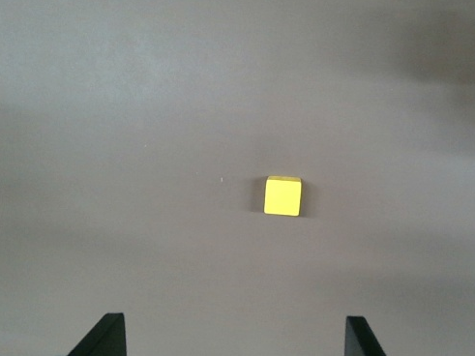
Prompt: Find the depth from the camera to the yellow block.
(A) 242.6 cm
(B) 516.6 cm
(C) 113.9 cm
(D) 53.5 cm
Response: D

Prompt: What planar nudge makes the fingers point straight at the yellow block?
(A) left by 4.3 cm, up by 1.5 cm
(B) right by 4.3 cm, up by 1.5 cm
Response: B

